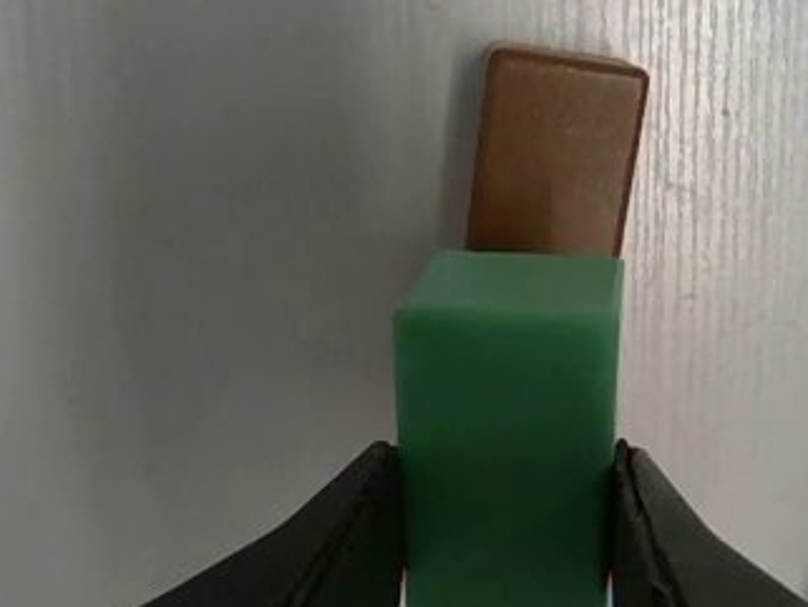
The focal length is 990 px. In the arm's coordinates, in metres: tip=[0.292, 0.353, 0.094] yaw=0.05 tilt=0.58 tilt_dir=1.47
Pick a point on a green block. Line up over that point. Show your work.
Green block: pixel (507, 454)
Where the gripper would land: (510, 464)
Gap right in the image ~ -0.002 m
Gap up in the image ~ 0.007 m
Image right, in the arm's axes = (cos(yaw), sin(yaw)) = (cos(0.05), sin(0.05)) = (0.999, 0.050)
Image up, in the arm's axes = (-sin(yaw), cos(yaw)) = (-0.050, 0.999)
Move = gap right * image right + gap up * image up = -0.002 * (0.999, 0.050) + 0.007 * (-0.050, 0.999) = (-0.002, 0.007) m
Goal = tip + move = (0.292, 0.353) + (-0.002, 0.007) = (0.290, 0.360) m
Length of the move = sqrt((-0.002)**2 + 0.007**2) = 0.007 m
Already lined up (within 0.02 m)? 0.007 < 0.02, so yes
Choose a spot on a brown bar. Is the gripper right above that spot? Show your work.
Brown bar: pixel (557, 152)
Where the gripper would land: (510, 464)
Gap right in the image ~ 0.011 m
Gap up in the image ~ 0.041 m
Image right, in the arm's axes = (cos(yaw), sin(yaw)) = (cos(0.05), sin(0.05)) = (0.999, 0.050)
Image up, in the arm's axes = (-sin(yaw), cos(yaw)) = (-0.050, 0.999)
Move = gap right * image right + gap up * image up = 0.011 * (0.999, 0.050) + 0.041 * (-0.050, 0.999) = (0.009, 0.042) m
Goal = tip + move = (0.292, 0.353) + (0.009, 0.042) = (0.301, 0.395) m
Length of the move = sqrt(0.009**2 + 0.042**2) = 0.043 m
Lined up (within 0.02 m)? 0.043 >= 0.02, so no
